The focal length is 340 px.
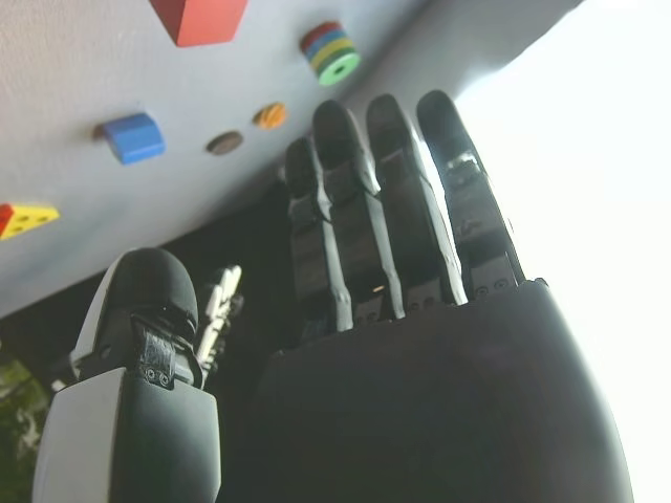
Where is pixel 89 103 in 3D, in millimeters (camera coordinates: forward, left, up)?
(234, 185, 113)

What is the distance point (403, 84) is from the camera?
432mm

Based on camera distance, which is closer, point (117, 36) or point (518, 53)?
point (117, 36)

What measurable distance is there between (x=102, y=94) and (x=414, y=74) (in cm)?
32.4

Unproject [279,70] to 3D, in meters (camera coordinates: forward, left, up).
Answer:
(0.330, 0.076, 0.189)

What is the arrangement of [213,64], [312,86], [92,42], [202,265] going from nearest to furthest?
[92,42], [213,64], [312,86], [202,265]

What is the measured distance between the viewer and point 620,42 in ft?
0.96

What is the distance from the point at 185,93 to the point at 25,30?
126 millimetres

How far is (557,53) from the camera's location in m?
0.32

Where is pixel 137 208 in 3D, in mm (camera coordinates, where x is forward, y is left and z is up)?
(452, 290, 78)

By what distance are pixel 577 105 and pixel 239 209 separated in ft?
2.10

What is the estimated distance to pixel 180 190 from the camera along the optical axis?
18.81 inches

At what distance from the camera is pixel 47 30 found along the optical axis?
0.17 metres

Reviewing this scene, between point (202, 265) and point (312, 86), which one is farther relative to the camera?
point (202, 265)

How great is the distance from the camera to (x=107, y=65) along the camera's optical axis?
211 millimetres

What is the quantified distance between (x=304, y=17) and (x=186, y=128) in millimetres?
153

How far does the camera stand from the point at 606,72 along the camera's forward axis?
31.5 centimetres

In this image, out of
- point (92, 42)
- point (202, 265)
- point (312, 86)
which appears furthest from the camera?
point (202, 265)

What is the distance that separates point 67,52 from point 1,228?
20.6 centimetres

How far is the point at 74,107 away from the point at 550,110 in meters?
0.42

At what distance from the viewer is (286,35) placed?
0.934 ft

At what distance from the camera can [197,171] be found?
1.464 feet

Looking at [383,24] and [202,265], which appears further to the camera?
[202,265]
